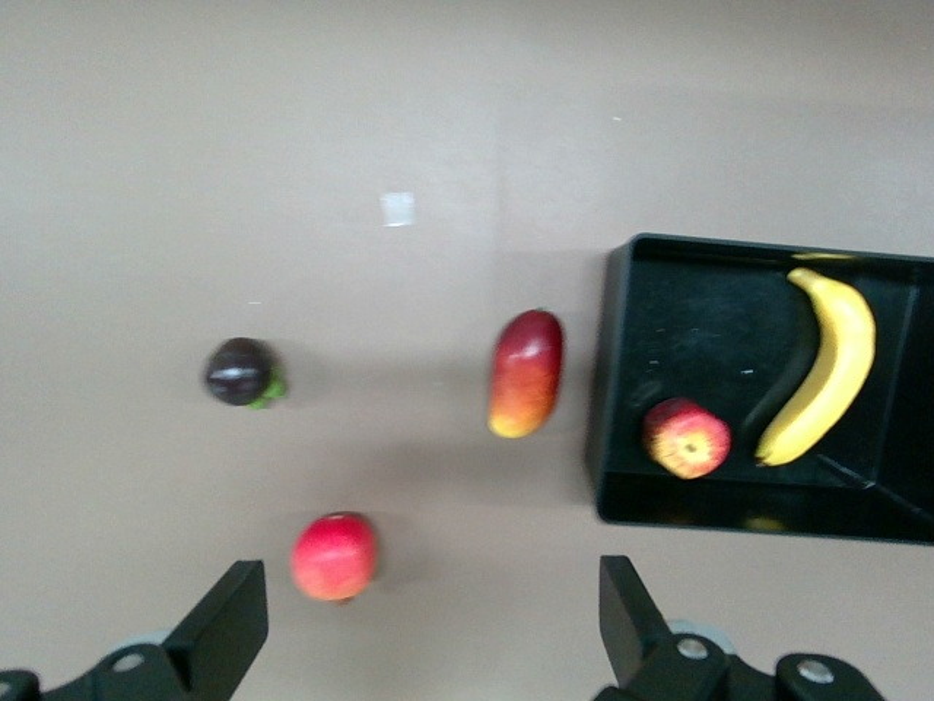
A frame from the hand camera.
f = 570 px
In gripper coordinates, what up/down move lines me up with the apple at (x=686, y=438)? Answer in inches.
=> For the arm to point straight at the apple at (x=686, y=438), its up/down shift in the gripper's frame is 1.5 inches down.
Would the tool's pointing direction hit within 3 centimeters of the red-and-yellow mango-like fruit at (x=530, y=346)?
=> No.
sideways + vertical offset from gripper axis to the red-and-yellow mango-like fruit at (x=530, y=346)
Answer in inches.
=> It's 2.4 inches to the right and 1.7 inches up.
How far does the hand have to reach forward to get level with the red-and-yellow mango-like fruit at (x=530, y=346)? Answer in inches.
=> It's 13.0 inches.
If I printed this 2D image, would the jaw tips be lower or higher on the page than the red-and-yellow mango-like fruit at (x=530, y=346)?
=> In the 2D image, the jaw tips appear lower than the red-and-yellow mango-like fruit at (x=530, y=346).
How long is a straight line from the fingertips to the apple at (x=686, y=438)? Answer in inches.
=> Distance is 15.1 inches.
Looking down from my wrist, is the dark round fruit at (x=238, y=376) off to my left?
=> Yes.
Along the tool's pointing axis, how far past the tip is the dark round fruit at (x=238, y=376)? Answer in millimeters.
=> It's 333 millimeters.
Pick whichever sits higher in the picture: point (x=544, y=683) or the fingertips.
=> In the picture, the fingertips appear higher than point (x=544, y=683).
